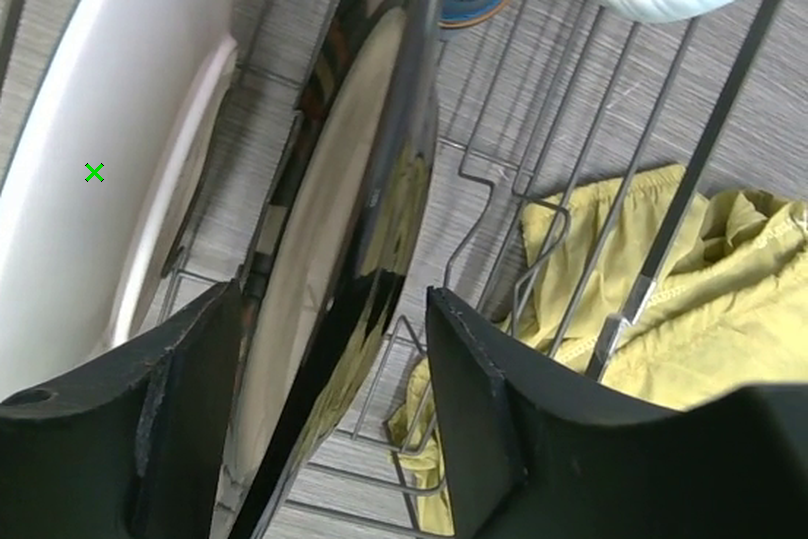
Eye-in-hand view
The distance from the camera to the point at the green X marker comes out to 12 cm.
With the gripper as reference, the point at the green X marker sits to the left.
